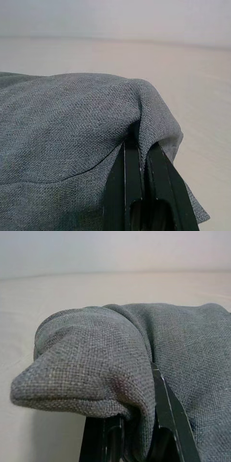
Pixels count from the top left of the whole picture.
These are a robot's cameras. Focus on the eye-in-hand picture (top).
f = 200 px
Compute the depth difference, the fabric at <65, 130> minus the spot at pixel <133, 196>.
That's about 3.0 centimetres.

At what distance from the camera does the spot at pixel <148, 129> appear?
The camera is 9.2 centimetres from the spot at pixel <148, 129>.

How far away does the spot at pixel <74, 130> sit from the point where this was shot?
About 9.5 centimetres from the camera.

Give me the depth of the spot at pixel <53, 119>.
It's 10.3 centimetres away.

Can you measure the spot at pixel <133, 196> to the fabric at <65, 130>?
Straight line: 4.8 centimetres.

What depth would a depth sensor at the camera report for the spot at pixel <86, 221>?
It's roughly 9.4 centimetres from the lens.

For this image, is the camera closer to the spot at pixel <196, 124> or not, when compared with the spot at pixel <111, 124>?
No

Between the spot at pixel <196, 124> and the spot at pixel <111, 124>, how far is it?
I get 44.8 centimetres.

